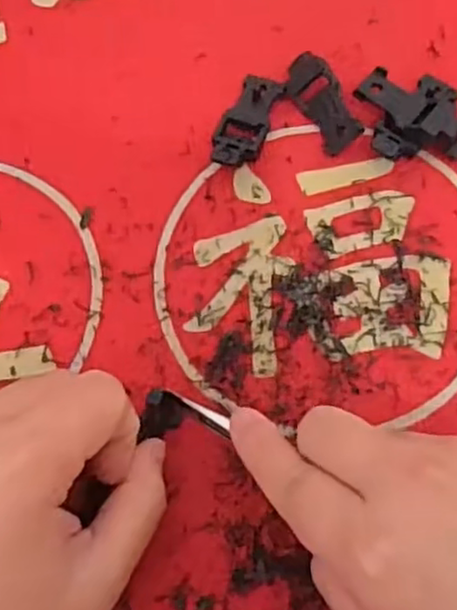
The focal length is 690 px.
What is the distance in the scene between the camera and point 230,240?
29.5cm

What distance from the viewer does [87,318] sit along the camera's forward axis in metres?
0.290

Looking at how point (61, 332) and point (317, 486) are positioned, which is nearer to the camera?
point (317, 486)

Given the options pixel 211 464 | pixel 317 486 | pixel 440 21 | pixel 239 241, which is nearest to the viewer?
pixel 317 486

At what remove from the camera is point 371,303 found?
0.278 m

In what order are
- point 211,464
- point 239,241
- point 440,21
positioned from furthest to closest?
point 440,21, point 239,241, point 211,464

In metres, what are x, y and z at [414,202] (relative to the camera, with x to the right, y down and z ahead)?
(0.082, -0.045, 0.293)

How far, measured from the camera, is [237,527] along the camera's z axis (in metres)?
0.255

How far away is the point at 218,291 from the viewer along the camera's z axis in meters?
0.288

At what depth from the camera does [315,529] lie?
204 mm

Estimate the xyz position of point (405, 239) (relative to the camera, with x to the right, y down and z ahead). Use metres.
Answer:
(0.076, -0.028, 0.287)

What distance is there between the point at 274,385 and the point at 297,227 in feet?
0.227

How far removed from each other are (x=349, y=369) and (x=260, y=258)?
0.196 ft

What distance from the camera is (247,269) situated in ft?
0.951

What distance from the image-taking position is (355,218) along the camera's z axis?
11.51 inches

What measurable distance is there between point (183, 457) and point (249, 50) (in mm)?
195

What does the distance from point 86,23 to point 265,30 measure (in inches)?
3.65

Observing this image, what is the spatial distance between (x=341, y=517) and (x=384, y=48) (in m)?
0.229

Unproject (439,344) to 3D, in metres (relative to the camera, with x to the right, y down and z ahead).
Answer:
(0.084, 0.015, 0.270)

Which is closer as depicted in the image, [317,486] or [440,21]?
[317,486]

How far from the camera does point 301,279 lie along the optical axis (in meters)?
0.285

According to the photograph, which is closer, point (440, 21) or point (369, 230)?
point (369, 230)

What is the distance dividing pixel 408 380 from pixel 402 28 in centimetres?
18.1
